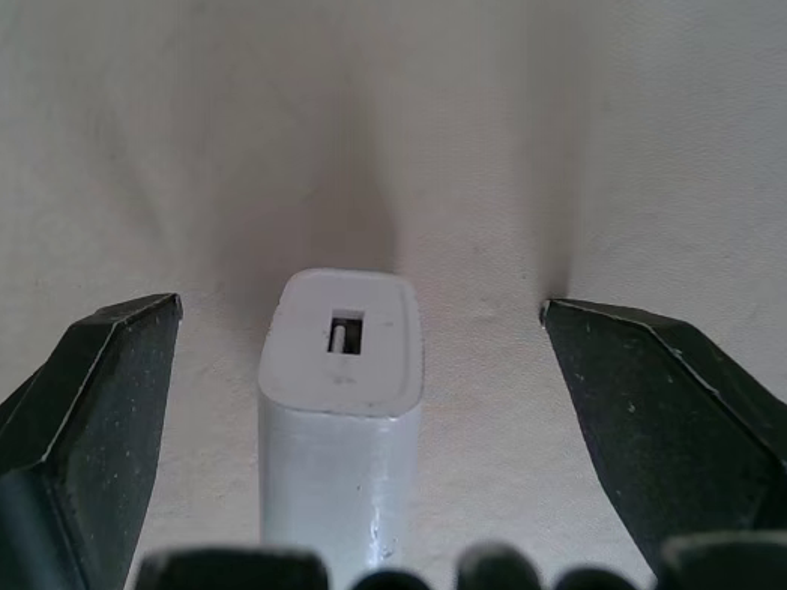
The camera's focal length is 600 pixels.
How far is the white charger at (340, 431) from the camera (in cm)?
8.0
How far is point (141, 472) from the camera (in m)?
0.083
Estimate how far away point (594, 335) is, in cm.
8.8
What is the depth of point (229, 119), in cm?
10.0
